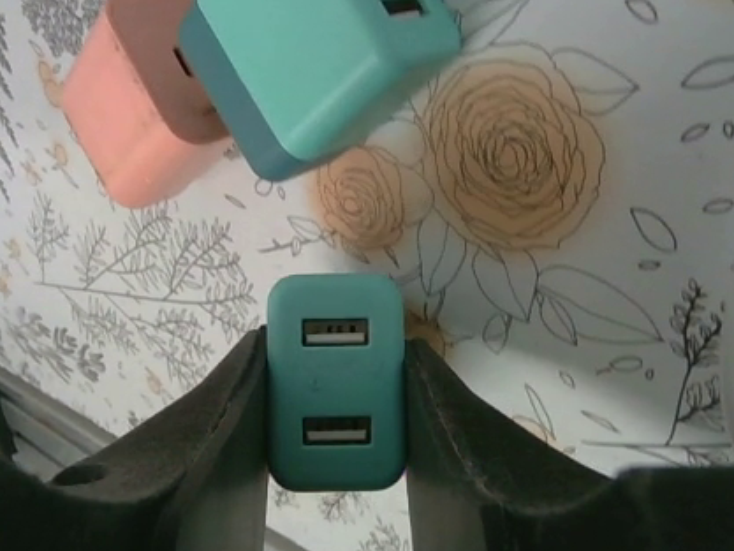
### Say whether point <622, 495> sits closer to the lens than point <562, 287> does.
Yes

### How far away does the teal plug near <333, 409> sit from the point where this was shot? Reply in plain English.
About 126 millimeters from the camera.

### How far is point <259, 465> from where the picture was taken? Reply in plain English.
Looks like 99 millimeters.

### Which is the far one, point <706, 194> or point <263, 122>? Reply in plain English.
Point <263, 122> lies farther out.

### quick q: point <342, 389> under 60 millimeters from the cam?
No

